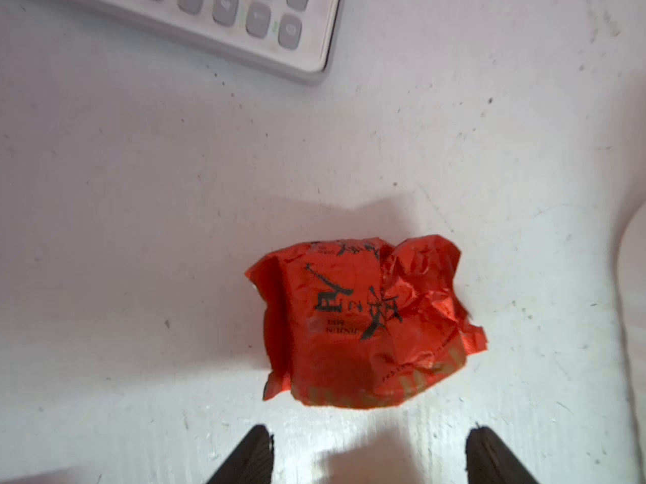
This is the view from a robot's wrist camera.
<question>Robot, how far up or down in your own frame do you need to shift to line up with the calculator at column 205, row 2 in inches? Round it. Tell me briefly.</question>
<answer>Should be 4 inches up.</answer>
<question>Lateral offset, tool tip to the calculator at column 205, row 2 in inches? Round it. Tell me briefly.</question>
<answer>Probably 2 inches to the left.</answer>
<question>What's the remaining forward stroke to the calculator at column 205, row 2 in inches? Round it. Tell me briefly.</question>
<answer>3 inches.</answer>
